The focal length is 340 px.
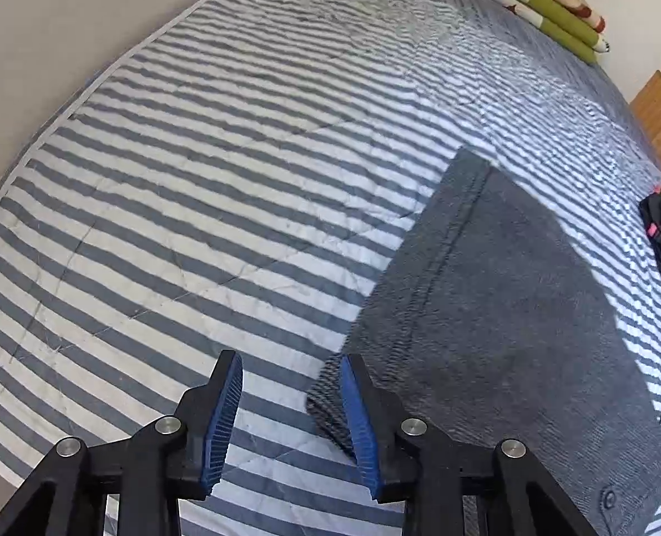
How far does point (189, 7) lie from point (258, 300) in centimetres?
45.1

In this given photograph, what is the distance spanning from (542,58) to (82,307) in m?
1.10

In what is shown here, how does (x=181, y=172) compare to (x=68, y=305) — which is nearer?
(x=68, y=305)

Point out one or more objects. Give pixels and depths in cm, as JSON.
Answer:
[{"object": "striped bedcover", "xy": [190, 203], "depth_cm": 23.9}]

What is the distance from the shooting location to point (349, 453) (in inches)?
7.47

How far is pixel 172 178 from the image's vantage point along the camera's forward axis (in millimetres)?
245

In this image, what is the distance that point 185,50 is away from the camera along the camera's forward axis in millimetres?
326

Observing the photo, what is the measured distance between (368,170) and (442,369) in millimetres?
178

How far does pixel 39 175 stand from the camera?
0.21 m

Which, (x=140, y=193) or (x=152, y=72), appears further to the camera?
(x=152, y=72)

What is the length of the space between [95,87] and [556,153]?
61.4 centimetres

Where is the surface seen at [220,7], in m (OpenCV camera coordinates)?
(-0.153, -0.401, 0.390)

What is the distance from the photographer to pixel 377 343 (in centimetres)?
20.7

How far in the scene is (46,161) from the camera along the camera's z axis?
0.729 ft

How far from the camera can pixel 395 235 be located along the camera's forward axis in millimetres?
269

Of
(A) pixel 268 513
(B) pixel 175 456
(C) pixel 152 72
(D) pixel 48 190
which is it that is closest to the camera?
(B) pixel 175 456

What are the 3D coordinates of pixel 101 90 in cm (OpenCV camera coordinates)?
(-24.1, -19.7, 27.2)

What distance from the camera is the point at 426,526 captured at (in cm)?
4.7
